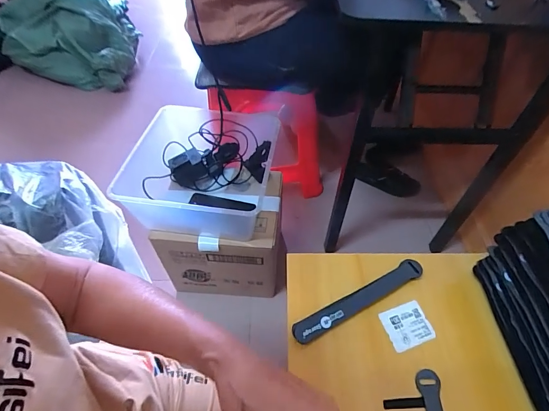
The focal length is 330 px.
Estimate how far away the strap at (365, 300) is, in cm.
43.1
